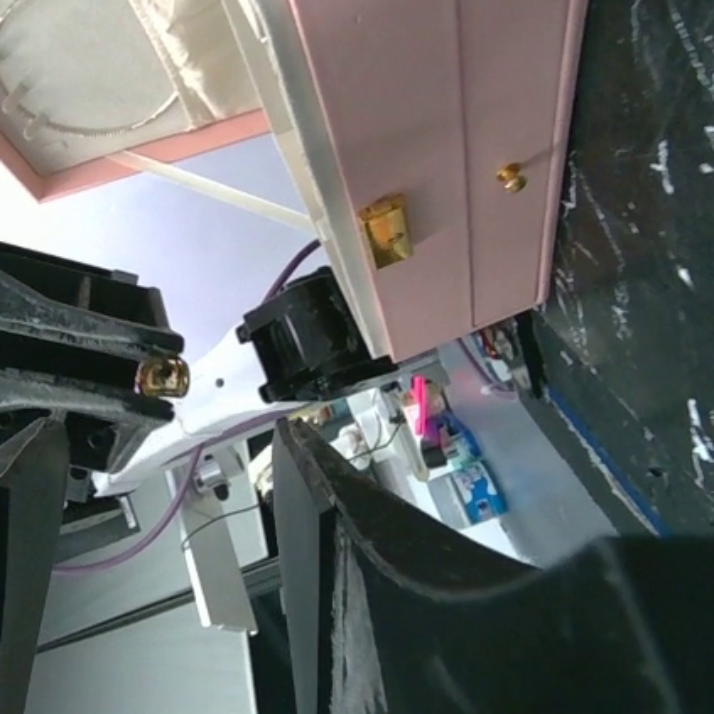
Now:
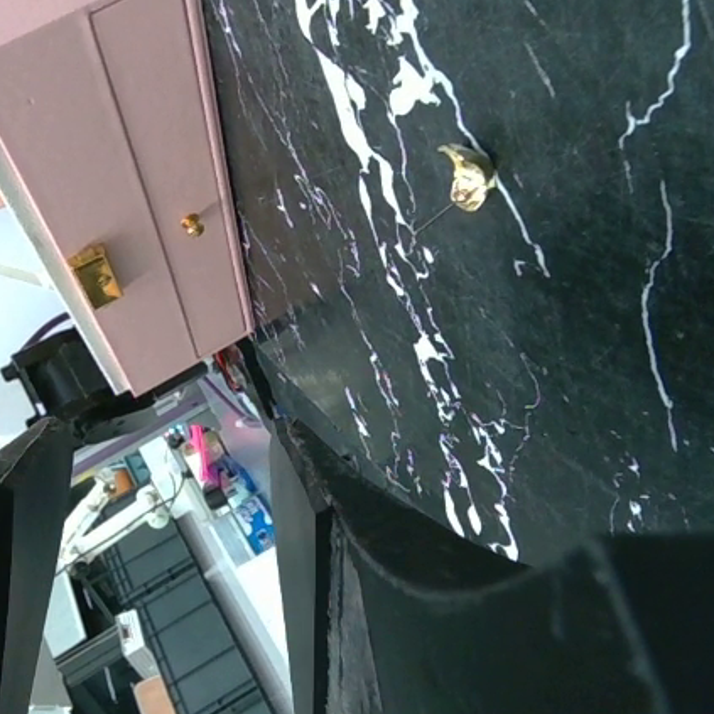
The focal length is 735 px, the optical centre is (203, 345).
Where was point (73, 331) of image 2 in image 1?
[319, 275]
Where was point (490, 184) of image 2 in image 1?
out of view
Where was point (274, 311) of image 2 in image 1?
[589, 287]
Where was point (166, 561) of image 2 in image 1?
hidden
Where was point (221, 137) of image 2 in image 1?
[576, 68]
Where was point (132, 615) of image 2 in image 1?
hidden
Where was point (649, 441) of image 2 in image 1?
out of view
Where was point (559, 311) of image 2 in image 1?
out of view
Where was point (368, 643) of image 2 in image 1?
on the gripper
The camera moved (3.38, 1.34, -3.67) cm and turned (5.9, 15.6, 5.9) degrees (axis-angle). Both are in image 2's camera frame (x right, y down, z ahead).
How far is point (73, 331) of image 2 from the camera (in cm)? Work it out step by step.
Match in image 1: (319, 275)
Lens distortion: small
With the camera's turn undone = (319, 275) rotated by (-5.9, -15.6, -5.9) degrees = (114, 350)
Shift in x = 114 - 73 = 41 px
Pixels from centre = 114 - 203 = -89 px
Depth = (focal length * move right - pixels from centre * move ahead) / shift = (735 * 3.38 - (-89) * (-3.67)) / 41 = (2484.3 - 326.63) / 41 = 2157.67 / 41 = 52.6 cm
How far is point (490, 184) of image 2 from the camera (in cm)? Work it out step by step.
Match in image 1: out of view, so can't triangulate
Depth: about 14.3 cm
